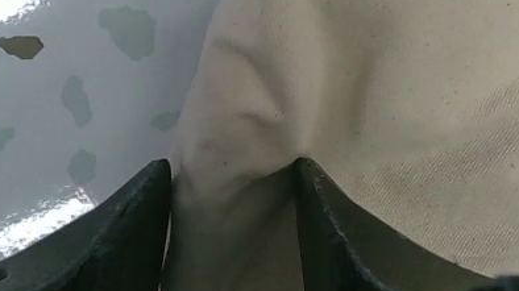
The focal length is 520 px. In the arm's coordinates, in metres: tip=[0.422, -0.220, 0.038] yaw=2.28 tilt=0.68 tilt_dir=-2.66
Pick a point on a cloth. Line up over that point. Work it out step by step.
Cloth: pixel (443, 25)
Going straight down, the gripper lands at: (234, 166)
Gap right in the image: about 0.058 m
Gap up in the image: about 0.041 m
Image right, in the arm's axes = (cos(yaw), sin(yaw)) = (cos(2.28), sin(2.28)) = (-0.651, 0.759)
Image up, in the arm's axes = (-sin(yaw), cos(yaw)) = (-0.759, -0.651)
Move = gap right * image right + gap up * image up = 0.058 * (-0.651, 0.759) + 0.041 * (-0.759, -0.651) = (-0.069, 0.017) m
Target = tip + move = (0.422, -0.220) + (-0.069, 0.017) = (0.353, -0.203) m
Distance to move = sqrt((-0.069)^2 + 0.017^2) = 0.071 m
Already lined up (within 0.02 m)? 0.071 >= 0.02, so no
